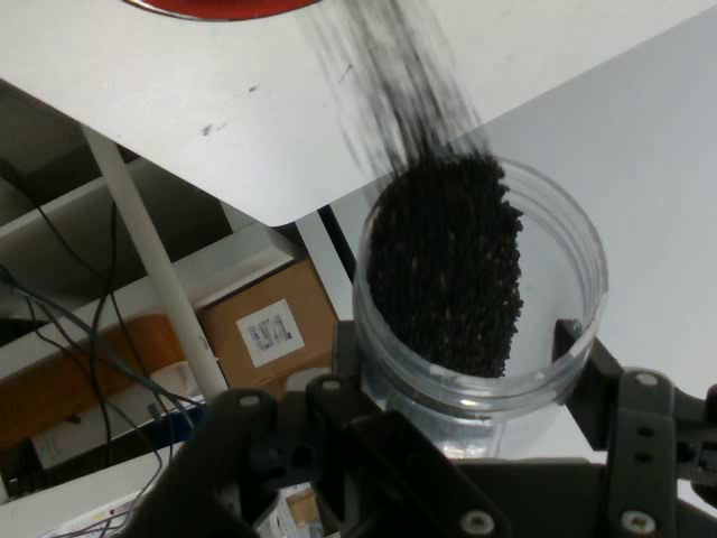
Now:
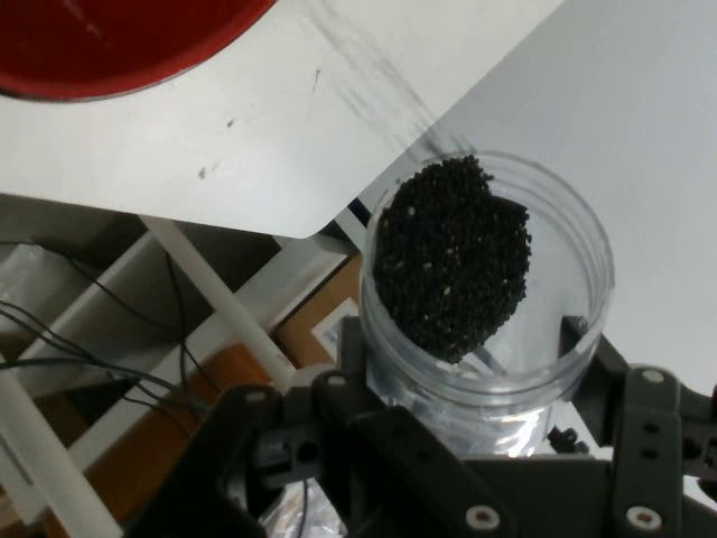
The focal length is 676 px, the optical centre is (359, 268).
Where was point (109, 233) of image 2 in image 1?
[57, 167]
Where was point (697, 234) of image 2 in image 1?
[631, 332]
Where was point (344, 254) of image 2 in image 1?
[291, 257]
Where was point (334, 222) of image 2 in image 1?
[294, 224]
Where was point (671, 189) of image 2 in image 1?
[619, 284]
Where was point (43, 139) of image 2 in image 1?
[71, 41]
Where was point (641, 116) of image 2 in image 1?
[611, 208]
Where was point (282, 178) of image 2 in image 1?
[276, 161]
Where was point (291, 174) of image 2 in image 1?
[286, 159]
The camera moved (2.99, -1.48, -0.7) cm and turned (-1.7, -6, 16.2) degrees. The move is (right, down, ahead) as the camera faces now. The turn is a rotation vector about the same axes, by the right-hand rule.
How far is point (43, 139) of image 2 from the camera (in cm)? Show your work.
In image 1: (71, 41)
Lens distortion: small
Without the rotation = (71, 41) rotated by (1.7, 6, -16.2) degrees = (97, 106)
Disparity in x = 97 - 43 = 54 px
Pixels from centre = 97 - 359 = -262 px
Depth = (focal length * move right - pixels from centre * move ahead) / disparity = (676 * 2.99 - (-262) * (-0.7)) / 54 = (2021.24 - 183.4) / 54 = 1837.84 / 54 = 34.0 cm
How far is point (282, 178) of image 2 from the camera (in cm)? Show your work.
In image 1: (276, 161)
Lens distortion: small
Without the rotation = (276, 161) rotated by (1.7, 6, -16.2) degrees = (317, 159)
Disparity in x = 317 - 282 = 35 px
Pixels from centre = 317 - 359 = -42 px
Depth = (focal length * move right - pixels from centre * move ahead) / disparity = (676 * 2.99 - (-42) * (-0.7)) / 35 = (2021.24 - 29.4) / 35 = 1991.84 / 35 = 56.9 cm
